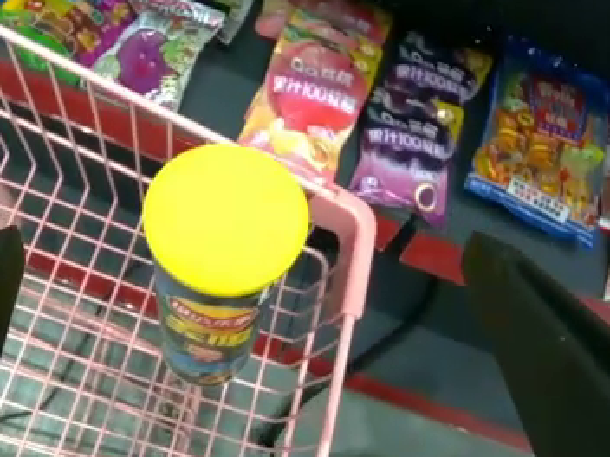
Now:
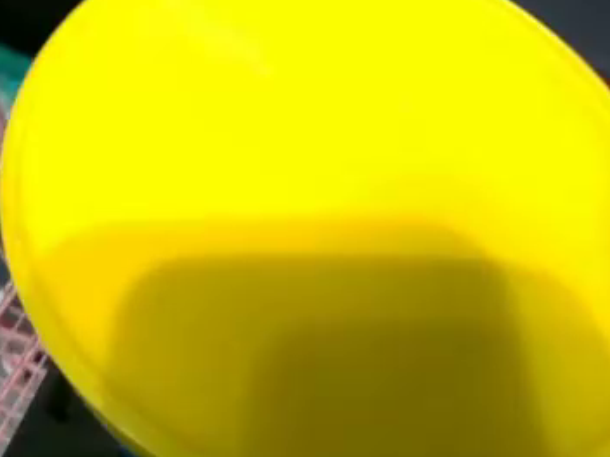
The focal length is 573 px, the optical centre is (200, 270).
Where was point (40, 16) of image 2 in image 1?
out of view
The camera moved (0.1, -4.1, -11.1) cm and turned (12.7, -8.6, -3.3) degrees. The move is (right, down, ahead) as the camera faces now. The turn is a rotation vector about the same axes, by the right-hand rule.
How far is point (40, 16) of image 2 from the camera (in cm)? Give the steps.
In image 1: out of view, so can't triangulate
Depth ≈ 87.9 cm
